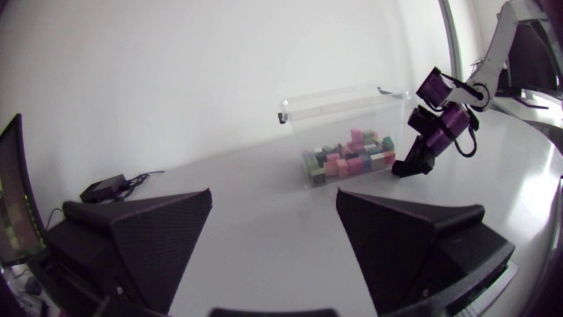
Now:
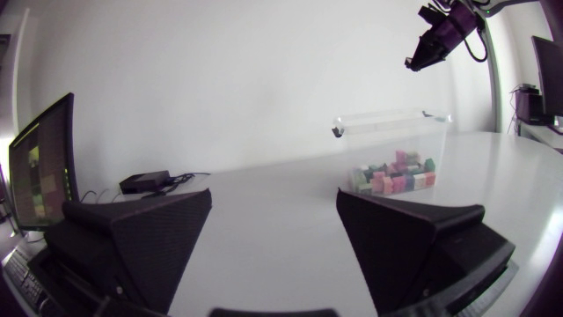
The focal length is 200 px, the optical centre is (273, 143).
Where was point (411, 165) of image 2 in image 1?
[368, 144]
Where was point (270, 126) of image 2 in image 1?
[217, 114]
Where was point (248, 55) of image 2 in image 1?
[189, 42]
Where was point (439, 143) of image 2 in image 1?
[396, 121]
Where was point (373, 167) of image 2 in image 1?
[327, 149]
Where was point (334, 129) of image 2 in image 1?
[280, 115]
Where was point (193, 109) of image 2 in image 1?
[139, 106]
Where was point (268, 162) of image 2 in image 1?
[220, 151]
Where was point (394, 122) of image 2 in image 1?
[344, 103]
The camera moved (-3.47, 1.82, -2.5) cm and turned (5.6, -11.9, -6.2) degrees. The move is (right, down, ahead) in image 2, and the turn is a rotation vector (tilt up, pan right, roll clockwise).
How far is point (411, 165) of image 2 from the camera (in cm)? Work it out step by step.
Same point in image 1: (368, 144)
Lens distortion: too large to triangulate
Estimated depth ≈ 36.7 cm
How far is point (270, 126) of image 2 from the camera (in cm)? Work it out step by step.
Same point in image 1: (217, 114)
Lens distortion: small
Corrected for the turn = (217, 114) rotated by (-5.6, 11.9, 6.2) degrees = (262, 131)
Shift in x = 262 − 270 = -8 px, too small to triangulate
Estimated depth ≈ 79.1 cm
